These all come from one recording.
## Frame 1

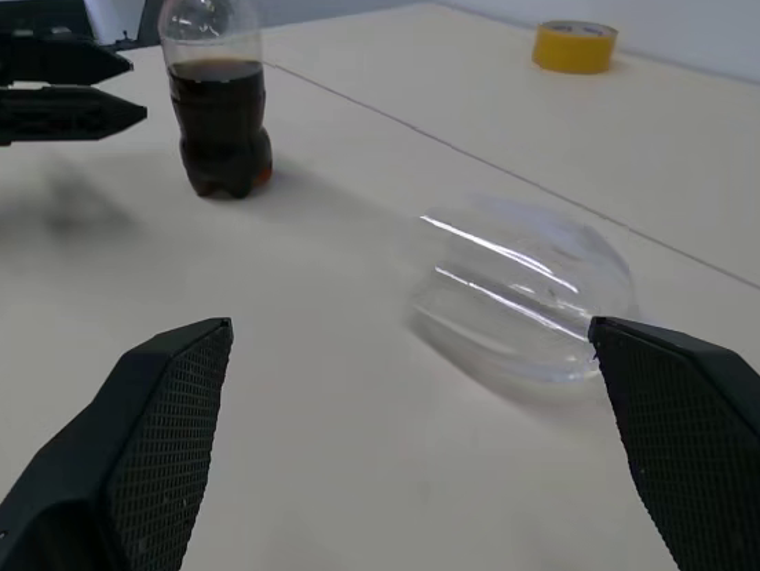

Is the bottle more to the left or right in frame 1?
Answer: left
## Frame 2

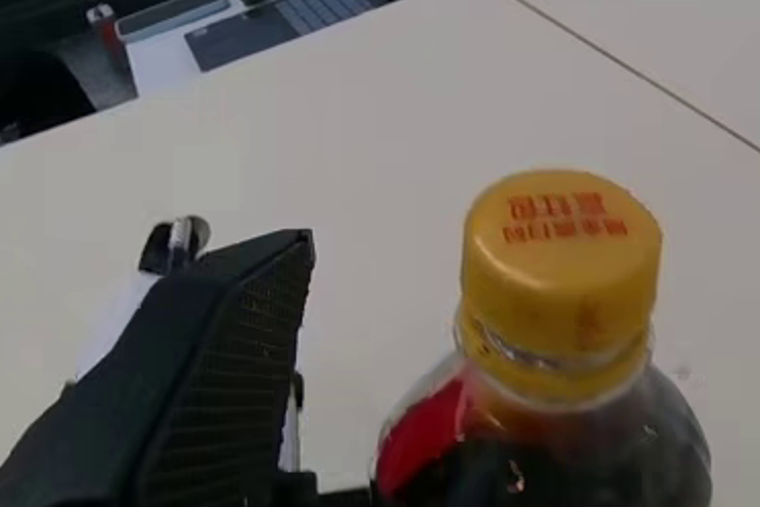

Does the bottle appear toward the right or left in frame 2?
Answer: right
